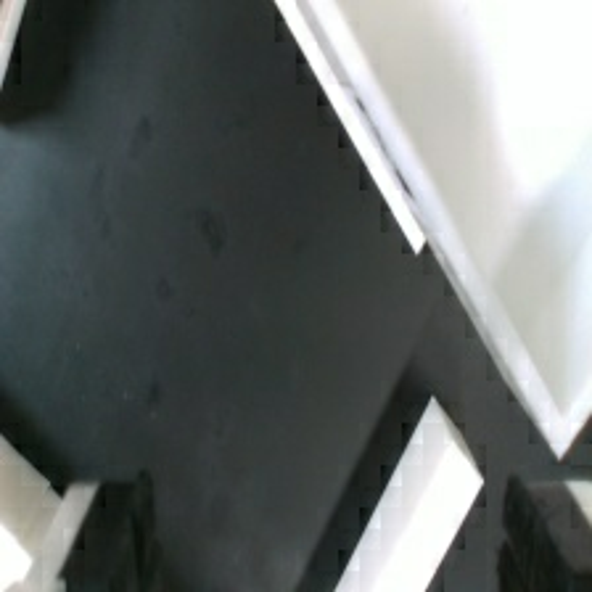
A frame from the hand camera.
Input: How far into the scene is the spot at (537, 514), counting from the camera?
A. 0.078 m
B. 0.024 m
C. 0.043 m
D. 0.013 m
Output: A. 0.078 m
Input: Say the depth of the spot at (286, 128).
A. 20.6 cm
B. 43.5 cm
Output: A. 20.6 cm
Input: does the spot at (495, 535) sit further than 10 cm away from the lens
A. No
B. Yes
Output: B. Yes
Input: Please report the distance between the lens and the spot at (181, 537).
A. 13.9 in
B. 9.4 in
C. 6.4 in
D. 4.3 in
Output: B. 9.4 in
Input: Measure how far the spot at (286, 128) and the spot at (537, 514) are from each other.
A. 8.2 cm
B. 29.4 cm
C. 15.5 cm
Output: C. 15.5 cm
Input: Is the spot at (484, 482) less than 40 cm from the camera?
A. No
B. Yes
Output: B. Yes
